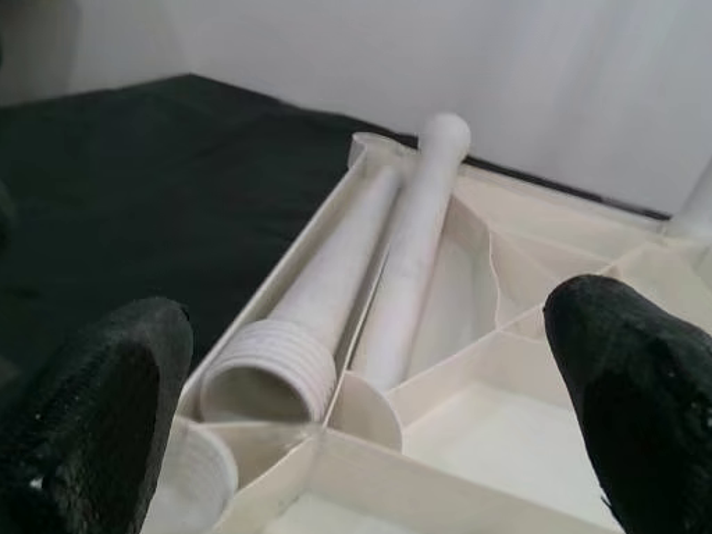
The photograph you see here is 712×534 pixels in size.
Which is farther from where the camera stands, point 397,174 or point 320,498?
point 397,174

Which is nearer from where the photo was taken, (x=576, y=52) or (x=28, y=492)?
(x=28, y=492)

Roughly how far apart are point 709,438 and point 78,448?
2.71 inches

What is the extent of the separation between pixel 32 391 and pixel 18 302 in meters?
0.219

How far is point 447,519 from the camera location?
172mm

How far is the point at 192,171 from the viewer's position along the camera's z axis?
0.440m

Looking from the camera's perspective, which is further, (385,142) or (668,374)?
(385,142)

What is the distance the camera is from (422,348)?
0.267 metres

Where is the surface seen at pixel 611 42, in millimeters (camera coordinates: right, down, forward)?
(282, -249, 633)

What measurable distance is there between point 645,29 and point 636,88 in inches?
2.41

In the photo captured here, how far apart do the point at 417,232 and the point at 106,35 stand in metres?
0.684

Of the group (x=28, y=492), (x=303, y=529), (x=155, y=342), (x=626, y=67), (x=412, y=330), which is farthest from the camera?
(x=626, y=67)

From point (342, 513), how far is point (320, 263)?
0.124m

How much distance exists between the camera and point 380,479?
0.168 m

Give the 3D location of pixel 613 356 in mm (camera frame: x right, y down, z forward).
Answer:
(35, 12, 80)

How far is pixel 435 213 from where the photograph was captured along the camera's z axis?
352 mm

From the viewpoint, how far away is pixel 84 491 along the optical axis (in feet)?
0.203

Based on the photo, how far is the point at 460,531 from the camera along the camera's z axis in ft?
0.566

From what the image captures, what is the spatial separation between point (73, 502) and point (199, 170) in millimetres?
412

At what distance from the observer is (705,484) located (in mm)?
64

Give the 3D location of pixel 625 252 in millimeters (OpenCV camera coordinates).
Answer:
(210, -12, 453)

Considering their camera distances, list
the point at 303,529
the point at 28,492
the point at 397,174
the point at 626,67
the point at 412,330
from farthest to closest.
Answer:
the point at 626,67 → the point at 397,174 → the point at 412,330 → the point at 303,529 → the point at 28,492

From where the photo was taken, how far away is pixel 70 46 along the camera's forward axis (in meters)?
0.792
